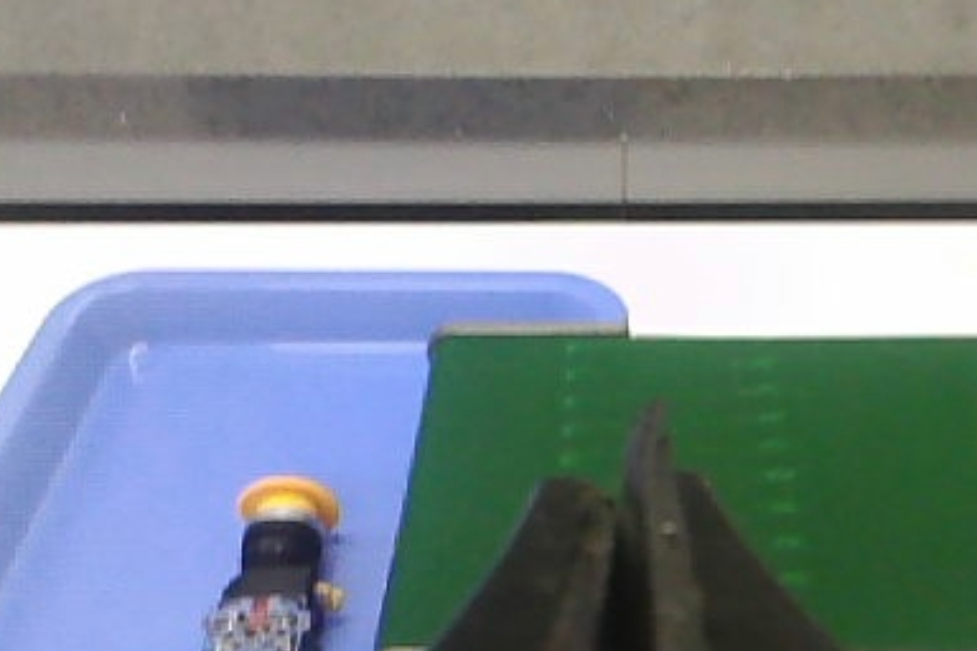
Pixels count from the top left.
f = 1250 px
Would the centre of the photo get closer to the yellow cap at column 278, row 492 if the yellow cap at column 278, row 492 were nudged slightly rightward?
Yes
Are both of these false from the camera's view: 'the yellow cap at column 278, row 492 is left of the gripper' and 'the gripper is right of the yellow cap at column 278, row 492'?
No
